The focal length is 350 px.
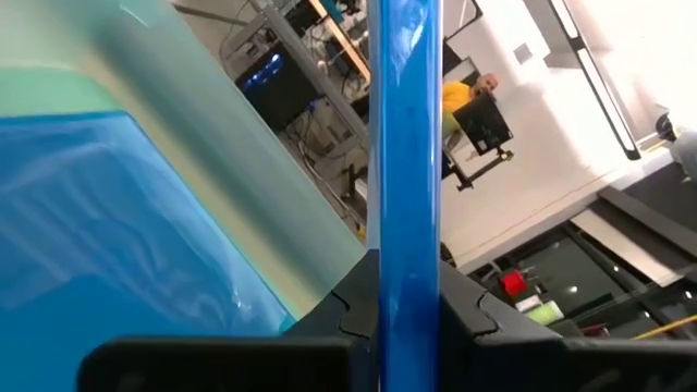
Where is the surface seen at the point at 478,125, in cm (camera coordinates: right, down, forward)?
(109.0, -63.5, 301.4)

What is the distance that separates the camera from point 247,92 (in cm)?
274.4

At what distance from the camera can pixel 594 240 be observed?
4.202 metres

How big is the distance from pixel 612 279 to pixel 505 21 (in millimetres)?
2932

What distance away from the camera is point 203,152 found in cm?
25.6

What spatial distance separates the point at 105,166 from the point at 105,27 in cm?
10.1

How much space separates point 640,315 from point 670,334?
28.0 centimetres

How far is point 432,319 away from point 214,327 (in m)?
0.149

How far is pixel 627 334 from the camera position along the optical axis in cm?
333.7

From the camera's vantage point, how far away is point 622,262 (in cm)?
384.1

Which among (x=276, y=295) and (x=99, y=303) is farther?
(x=276, y=295)

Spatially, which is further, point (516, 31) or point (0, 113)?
point (516, 31)

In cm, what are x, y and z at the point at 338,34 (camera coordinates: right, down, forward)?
(-11.0, -135.6, 287.6)

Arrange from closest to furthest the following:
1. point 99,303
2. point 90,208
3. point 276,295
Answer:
1. point 99,303
2. point 90,208
3. point 276,295

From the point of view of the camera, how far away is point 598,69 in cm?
319.8

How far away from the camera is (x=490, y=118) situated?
2.969 metres

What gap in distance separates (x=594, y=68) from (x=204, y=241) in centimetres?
395.7

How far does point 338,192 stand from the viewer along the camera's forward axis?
3.218m

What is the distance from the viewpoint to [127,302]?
0.154 metres

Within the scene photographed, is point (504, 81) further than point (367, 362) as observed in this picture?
Yes

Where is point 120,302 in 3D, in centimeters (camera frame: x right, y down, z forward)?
(-10.0, 4.4, 15.1)

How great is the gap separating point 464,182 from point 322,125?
138.8 cm

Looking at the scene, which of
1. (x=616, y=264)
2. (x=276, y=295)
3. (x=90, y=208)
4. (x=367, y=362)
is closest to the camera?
(x=367, y=362)
